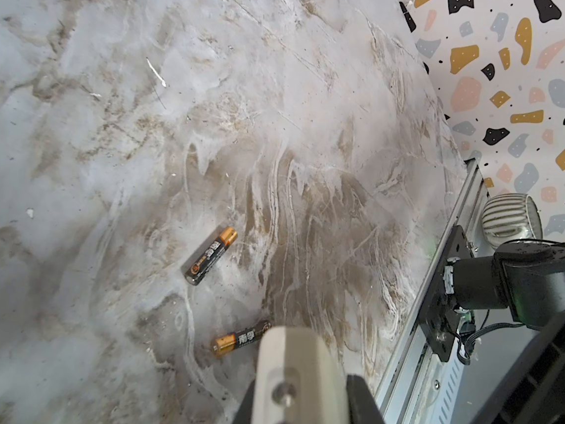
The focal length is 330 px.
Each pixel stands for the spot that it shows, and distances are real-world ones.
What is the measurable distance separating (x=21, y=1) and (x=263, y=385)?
0.729 ft

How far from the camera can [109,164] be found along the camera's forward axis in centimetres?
19.6

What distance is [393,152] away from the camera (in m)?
0.424

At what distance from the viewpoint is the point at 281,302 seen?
0.257 m

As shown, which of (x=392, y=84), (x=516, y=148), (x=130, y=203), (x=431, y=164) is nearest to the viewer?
(x=130, y=203)

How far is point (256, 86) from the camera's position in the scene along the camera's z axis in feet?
0.933

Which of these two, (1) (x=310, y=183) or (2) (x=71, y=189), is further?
(1) (x=310, y=183)

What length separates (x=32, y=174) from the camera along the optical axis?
0.172 metres

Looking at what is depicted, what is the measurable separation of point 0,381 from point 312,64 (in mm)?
325

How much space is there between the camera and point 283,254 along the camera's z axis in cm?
26.8

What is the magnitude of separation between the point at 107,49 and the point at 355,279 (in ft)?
0.852

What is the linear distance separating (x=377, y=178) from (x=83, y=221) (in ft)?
0.978

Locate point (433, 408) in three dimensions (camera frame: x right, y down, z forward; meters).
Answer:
(0.171, 0.206, 0.366)

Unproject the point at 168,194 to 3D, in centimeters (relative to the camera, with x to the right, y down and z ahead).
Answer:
(-7.1, -1.0, 21.5)

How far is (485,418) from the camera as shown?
0.296 ft

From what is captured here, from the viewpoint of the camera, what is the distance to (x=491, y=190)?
2.182ft

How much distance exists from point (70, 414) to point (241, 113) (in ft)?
0.670

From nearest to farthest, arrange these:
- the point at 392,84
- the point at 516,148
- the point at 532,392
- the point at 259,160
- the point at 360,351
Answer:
the point at 532,392
the point at 259,160
the point at 360,351
the point at 392,84
the point at 516,148

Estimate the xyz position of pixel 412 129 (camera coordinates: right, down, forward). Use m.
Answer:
(0.191, -0.112, 0.476)

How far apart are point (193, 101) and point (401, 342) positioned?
303 mm

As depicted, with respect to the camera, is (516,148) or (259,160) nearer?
(259,160)

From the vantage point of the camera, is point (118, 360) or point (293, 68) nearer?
point (118, 360)

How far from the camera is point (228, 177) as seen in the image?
24.7 centimetres
